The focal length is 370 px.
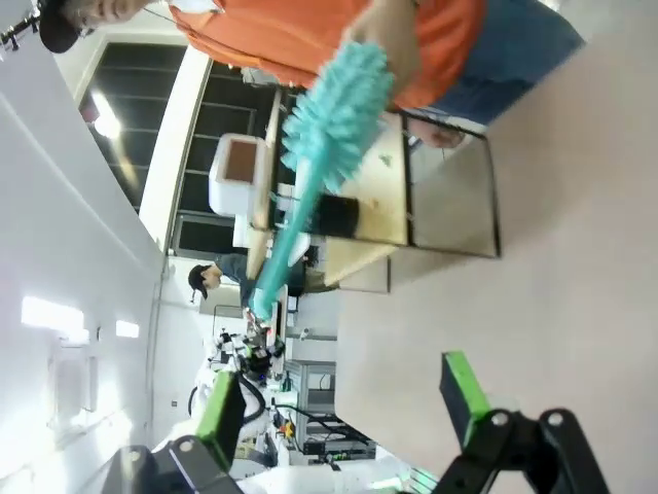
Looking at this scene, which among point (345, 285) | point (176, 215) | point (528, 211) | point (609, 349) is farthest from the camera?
point (176, 215)

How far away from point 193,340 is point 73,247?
3.516 m

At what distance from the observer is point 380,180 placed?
1.848 ft

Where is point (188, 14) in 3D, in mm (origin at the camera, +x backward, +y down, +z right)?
(-569, -457, -270)

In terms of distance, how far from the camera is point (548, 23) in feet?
1.959

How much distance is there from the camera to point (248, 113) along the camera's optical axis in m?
6.188

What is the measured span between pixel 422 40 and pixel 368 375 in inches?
31.27

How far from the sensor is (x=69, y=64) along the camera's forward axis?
3851 millimetres

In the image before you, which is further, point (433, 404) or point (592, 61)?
point (433, 404)

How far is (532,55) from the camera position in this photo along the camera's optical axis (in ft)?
2.077

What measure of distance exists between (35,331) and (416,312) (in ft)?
8.425

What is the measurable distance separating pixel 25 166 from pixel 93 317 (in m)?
1.803

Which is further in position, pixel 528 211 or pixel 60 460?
pixel 60 460

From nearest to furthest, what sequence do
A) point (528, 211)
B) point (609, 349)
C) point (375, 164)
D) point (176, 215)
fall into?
point (609, 349) → point (528, 211) → point (375, 164) → point (176, 215)

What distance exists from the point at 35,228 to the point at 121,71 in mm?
4742

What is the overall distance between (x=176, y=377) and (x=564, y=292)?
618.3 centimetres

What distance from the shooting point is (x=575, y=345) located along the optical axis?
0.354 metres

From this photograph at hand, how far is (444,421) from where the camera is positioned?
1.911ft

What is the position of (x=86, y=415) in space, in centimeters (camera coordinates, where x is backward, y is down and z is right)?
(-274.3, 152.4, -230.0)

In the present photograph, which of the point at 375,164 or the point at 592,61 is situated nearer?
the point at 592,61

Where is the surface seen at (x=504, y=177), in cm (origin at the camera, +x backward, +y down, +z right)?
(-51.2, -11.6, 26.5)

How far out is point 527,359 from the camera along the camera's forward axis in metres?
0.427

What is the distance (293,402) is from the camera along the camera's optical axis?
232.2 centimetres
